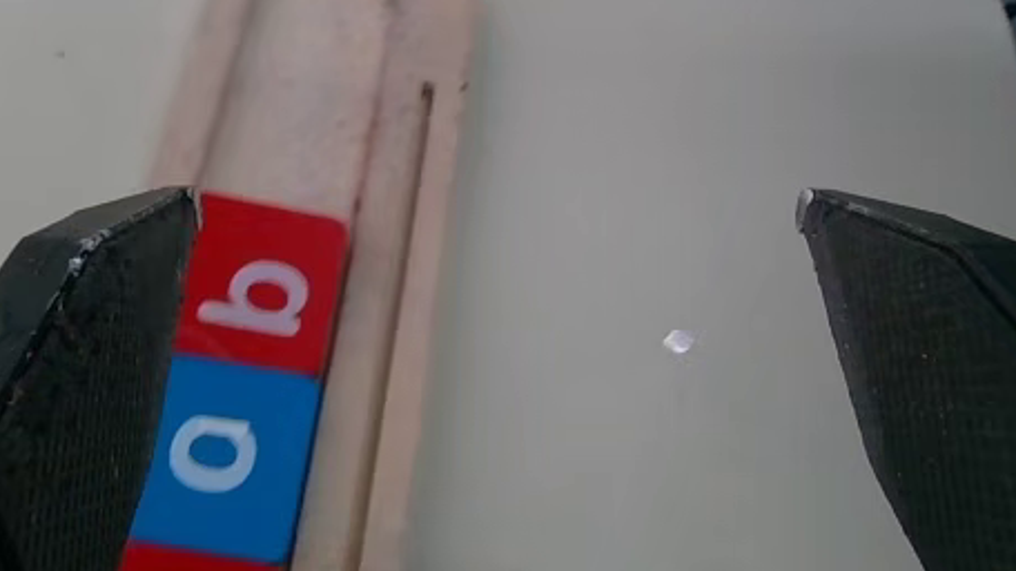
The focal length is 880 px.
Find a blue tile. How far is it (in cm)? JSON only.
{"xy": [226, 485], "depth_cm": 14.2}
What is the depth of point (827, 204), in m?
0.10
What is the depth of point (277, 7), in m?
0.20
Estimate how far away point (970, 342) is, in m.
0.07
